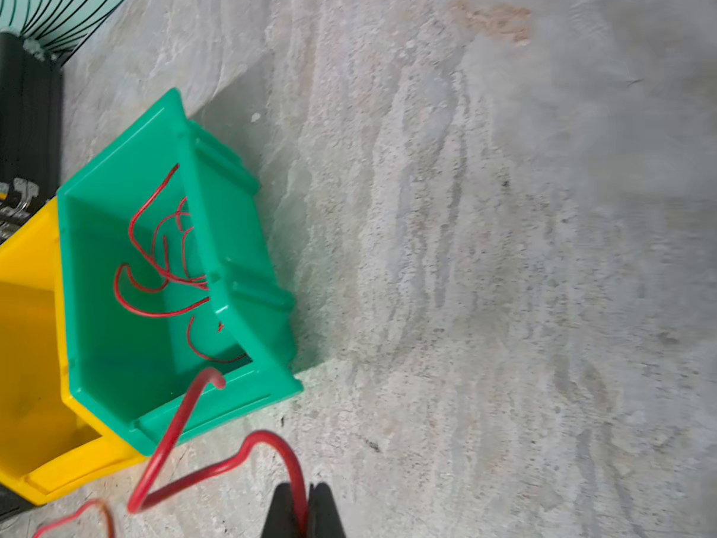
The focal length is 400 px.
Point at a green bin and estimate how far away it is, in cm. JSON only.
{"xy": [132, 359], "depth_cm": 26.5}
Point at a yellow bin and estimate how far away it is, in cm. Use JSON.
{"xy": [37, 441], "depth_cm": 30.9}
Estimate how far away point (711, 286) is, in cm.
16.6
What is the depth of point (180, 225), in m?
0.321
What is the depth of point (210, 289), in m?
0.196
